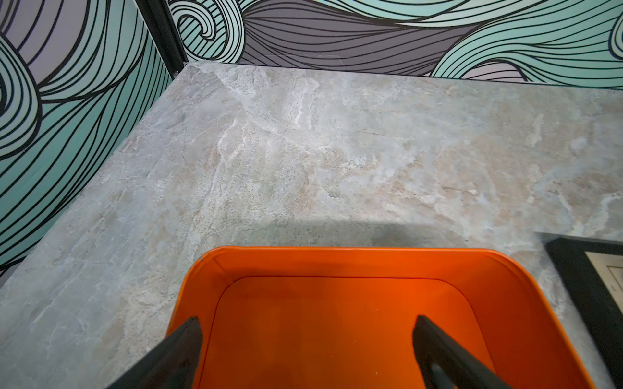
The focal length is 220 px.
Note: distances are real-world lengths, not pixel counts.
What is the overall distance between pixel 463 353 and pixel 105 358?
7.99 inches

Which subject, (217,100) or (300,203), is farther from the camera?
(217,100)

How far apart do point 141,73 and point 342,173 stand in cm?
35.3

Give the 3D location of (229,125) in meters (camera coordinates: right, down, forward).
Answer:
(-0.098, -0.087, 0.276)

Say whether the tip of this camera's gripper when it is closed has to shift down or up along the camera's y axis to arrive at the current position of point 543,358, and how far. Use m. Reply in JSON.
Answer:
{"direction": "down", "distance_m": 0.026}

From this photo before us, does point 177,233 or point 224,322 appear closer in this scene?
point 224,322

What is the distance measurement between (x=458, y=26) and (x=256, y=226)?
408 millimetres

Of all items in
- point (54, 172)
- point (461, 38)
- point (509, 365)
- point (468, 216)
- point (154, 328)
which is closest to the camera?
point (509, 365)

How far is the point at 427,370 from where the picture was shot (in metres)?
0.083

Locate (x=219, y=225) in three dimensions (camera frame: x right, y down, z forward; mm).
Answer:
(-79, 21, 198)

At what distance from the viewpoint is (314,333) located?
14.9 centimetres

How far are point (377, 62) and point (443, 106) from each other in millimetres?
141

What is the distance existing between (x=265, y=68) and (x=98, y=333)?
35.7 centimetres

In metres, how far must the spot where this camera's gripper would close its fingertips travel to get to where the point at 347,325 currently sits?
0.071

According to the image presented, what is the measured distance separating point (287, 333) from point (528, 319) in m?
0.140

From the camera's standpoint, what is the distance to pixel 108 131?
0.298 m

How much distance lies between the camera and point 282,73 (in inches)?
13.67

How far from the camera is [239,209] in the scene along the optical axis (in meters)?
0.207

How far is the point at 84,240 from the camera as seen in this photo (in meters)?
0.189

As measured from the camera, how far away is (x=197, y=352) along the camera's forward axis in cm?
9.0

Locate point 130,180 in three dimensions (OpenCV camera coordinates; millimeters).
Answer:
(-182, -19, 226)

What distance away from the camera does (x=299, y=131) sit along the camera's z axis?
270 mm

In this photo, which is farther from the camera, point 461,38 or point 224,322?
point 461,38

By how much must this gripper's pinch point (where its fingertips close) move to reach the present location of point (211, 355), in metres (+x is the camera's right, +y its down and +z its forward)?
(-0.061, 0.043, 0.047)

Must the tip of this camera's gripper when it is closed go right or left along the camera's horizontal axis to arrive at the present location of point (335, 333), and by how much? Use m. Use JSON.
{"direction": "right", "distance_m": 0.020}

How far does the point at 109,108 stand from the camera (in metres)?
0.298

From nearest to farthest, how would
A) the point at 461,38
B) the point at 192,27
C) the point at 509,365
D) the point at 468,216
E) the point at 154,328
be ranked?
1. the point at 509,365
2. the point at 154,328
3. the point at 468,216
4. the point at 461,38
5. the point at 192,27
